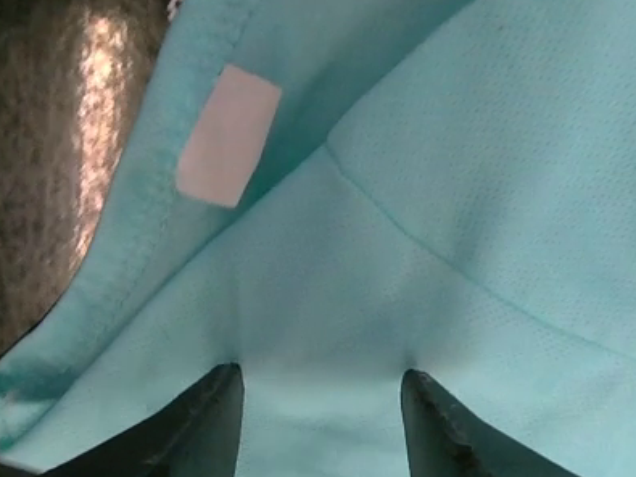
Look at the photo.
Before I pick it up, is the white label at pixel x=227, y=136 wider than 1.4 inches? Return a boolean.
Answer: false
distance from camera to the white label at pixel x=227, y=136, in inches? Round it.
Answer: 5 inches
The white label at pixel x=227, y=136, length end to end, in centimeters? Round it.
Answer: 3 centimeters
